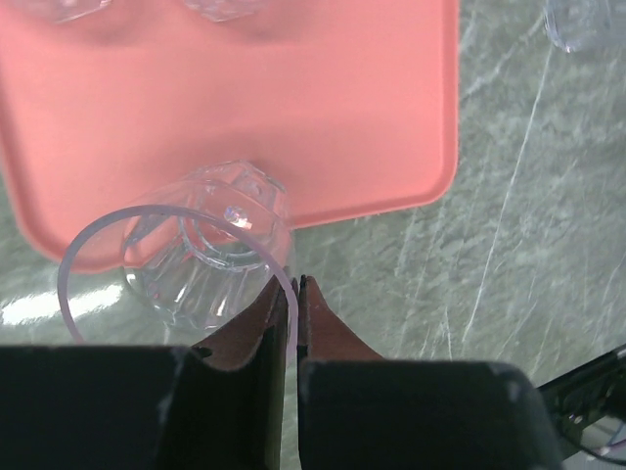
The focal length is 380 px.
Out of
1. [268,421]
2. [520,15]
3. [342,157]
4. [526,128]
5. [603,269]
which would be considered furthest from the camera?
[603,269]

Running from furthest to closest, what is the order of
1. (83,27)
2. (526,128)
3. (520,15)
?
1. (526,128)
2. (520,15)
3. (83,27)

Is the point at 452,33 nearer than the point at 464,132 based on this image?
Yes

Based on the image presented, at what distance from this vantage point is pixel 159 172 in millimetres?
240

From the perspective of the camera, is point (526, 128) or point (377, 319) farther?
point (526, 128)

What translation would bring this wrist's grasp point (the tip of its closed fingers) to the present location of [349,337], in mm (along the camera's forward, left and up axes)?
(-62, -15, -5)

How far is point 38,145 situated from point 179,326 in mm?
134

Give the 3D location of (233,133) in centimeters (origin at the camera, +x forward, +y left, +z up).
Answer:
(25.3, 5.2, 6.9)

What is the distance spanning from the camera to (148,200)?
0.22m

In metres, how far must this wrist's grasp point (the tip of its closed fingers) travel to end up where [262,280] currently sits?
0.08

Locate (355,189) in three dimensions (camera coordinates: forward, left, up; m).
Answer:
(0.297, -0.034, 0.037)

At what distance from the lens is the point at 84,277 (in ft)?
0.78

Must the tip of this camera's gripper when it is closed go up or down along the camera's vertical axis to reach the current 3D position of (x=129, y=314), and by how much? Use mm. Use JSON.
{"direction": "down", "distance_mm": 34}

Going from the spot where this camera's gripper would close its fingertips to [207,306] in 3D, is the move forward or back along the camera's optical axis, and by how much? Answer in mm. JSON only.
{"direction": "forward", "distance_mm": 86}

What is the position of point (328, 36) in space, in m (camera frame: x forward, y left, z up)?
(0.263, -0.011, 0.139)

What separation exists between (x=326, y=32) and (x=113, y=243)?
19.6cm

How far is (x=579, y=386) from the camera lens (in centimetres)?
47.6

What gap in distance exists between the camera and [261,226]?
211 millimetres

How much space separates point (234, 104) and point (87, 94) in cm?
8.4

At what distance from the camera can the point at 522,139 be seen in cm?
36.0

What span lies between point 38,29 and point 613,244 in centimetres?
58.1

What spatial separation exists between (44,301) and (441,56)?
0.33 metres

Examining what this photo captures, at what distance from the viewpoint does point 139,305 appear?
0.25 metres

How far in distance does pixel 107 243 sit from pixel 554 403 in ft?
1.71

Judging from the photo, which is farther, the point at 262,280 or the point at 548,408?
the point at 548,408

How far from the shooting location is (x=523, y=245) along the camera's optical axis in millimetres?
392

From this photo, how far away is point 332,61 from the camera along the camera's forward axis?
269 mm
